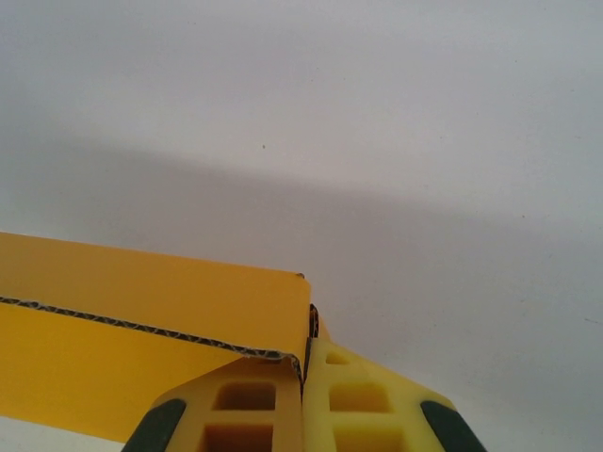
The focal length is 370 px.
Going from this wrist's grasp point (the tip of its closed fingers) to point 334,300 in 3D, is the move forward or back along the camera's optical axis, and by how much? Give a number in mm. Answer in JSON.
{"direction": "forward", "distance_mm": 110}

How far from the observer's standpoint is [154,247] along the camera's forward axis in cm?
23.0

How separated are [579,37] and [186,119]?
27.0 cm

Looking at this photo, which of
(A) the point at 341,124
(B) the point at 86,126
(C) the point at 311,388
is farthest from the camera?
(B) the point at 86,126

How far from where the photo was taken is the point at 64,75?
0.294m

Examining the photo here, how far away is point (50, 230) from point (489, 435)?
0.285 m

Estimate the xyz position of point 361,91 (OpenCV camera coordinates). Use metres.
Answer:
(0.039, -0.090, 0.248)

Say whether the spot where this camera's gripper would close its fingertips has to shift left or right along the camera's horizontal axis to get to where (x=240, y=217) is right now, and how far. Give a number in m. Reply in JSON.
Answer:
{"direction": "left", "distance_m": 0.040}

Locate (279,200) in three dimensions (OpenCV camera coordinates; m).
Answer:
(-0.015, -0.016, 0.229)

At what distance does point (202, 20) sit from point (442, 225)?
245 mm

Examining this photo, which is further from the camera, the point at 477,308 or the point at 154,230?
the point at 154,230

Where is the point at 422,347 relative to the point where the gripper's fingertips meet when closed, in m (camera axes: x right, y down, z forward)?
(0.060, 0.028, 0.095)

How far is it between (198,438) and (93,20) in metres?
0.369

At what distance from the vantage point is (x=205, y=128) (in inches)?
10.07

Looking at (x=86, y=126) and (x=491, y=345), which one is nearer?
(x=491, y=345)

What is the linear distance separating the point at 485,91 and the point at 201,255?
208 millimetres

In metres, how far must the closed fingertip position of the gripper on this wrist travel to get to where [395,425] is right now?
0.038

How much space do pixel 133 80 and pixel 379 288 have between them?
0.787 ft

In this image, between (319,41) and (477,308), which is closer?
(477,308)

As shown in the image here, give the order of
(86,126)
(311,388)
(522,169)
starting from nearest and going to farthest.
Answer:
(311,388), (522,169), (86,126)

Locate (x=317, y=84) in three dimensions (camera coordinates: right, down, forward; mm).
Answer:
(9, -98, 255)

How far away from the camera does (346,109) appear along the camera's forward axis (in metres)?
0.245

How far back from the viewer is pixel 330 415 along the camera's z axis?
0.060 meters

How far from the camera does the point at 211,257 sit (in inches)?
8.75

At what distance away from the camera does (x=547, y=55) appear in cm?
23.8

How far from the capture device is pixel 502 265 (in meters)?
0.197

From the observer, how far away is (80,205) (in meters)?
0.249
